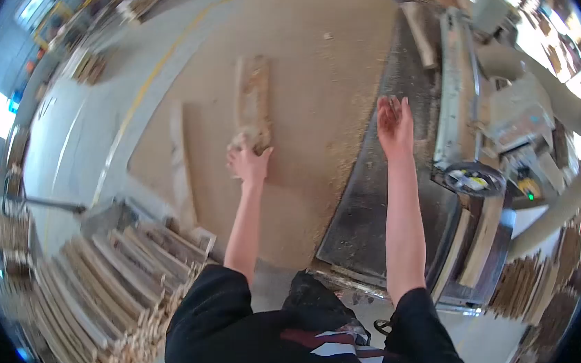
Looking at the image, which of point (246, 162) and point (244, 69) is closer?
point (246, 162)

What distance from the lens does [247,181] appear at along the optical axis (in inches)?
22.19

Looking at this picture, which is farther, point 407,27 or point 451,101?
point 407,27

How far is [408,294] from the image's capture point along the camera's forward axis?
11.80 inches

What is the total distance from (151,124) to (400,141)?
847 mm

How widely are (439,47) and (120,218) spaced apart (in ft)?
7.814

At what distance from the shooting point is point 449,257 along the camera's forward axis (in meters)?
0.517

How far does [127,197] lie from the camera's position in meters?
1.386

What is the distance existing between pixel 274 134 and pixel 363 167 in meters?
0.304

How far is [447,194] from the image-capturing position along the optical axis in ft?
1.937

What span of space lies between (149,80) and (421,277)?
2.366 metres

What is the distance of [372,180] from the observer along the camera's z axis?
0.618 metres

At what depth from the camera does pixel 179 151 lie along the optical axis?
65.9 centimetres

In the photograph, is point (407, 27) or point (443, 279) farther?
point (407, 27)

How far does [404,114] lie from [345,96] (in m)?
0.316

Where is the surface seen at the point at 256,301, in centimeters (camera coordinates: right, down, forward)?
(-23.2, 84.7, 131.1)

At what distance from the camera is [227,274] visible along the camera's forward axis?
35.7 centimetres

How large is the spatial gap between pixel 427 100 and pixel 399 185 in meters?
0.510

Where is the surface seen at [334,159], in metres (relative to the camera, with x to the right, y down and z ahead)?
(0.139, -0.068, 0.656)

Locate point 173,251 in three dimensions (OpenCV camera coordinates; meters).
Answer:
(-0.659, 0.411, 1.031)

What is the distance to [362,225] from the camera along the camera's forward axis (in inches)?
23.59
